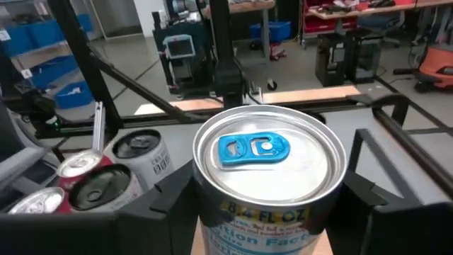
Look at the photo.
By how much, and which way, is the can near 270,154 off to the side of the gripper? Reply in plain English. Estimate: 5 millimeters right.
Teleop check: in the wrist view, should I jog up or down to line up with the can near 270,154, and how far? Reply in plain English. Go 19 millimeters up.
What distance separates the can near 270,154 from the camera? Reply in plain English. 79 millimeters.
